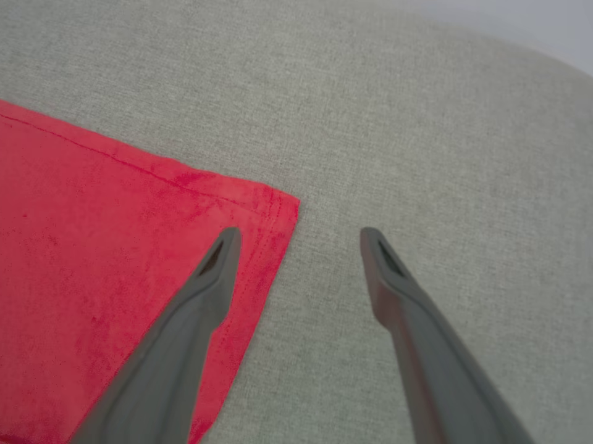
the spot at pixel x=192, y=142 depth value (inches)	7.2
the spot at pixel x=208, y=211 depth value (inches)	6.7
the spot at pixel x=58, y=62 depth value (inches)	7.5
the spot at pixel x=44, y=134 depth value (inches)	6.9
the spot at pixel x=576, y=386 depth value (inches)	6.9
the spot at pixel x=242, y=308 depth value (inches)	6.3
